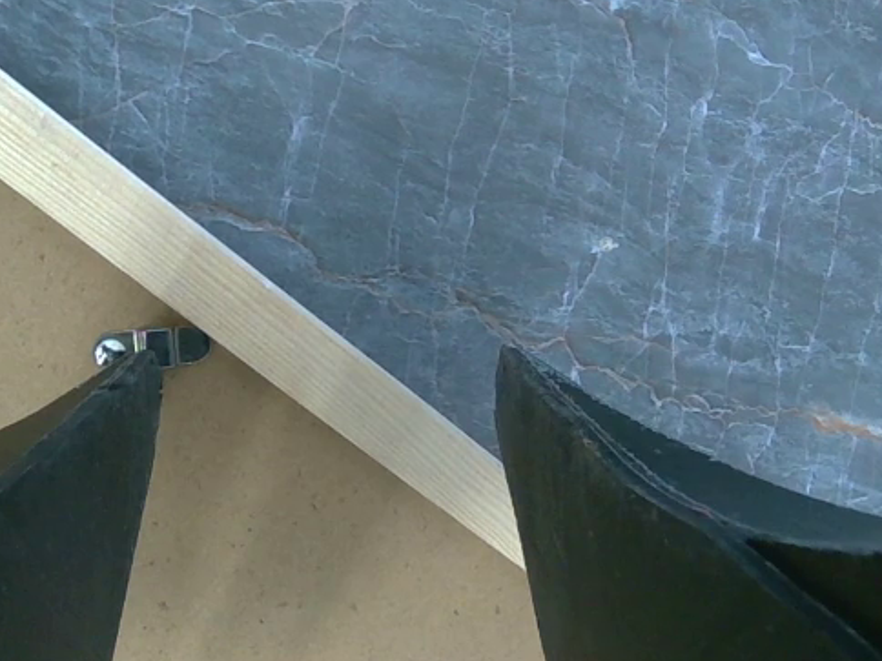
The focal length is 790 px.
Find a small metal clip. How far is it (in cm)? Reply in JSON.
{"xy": [183, 345], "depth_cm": 15.8}
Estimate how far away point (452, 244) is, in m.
0.18
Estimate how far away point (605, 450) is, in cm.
9.3
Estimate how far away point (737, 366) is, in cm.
20.6
